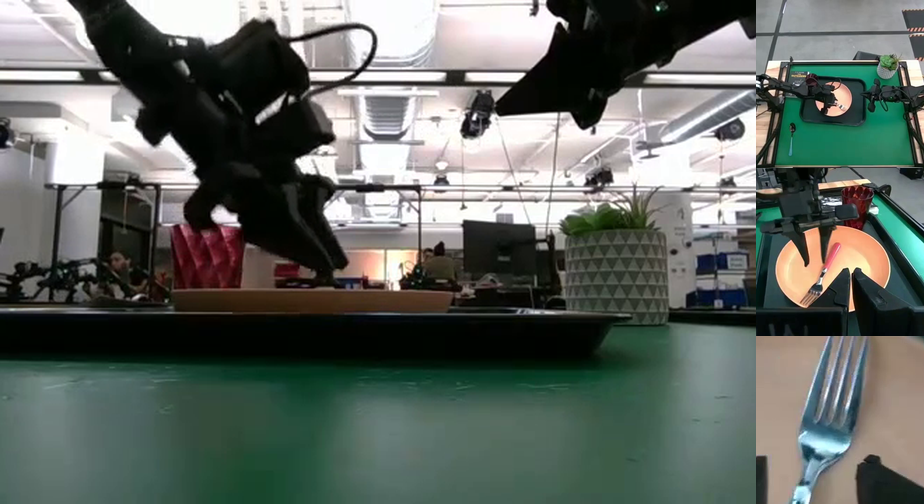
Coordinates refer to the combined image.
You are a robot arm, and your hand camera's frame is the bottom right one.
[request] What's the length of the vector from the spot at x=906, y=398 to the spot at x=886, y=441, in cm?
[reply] 2.6 centimetres
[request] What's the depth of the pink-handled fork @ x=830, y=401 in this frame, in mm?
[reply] 176 millimetres
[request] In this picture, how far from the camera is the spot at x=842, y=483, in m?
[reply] 0.175 metres
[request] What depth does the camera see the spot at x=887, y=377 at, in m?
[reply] 0.172 metres
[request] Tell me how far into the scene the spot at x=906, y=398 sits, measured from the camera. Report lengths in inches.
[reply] 6.7 inches
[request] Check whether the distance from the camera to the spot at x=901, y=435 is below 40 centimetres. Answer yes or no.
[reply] Yes
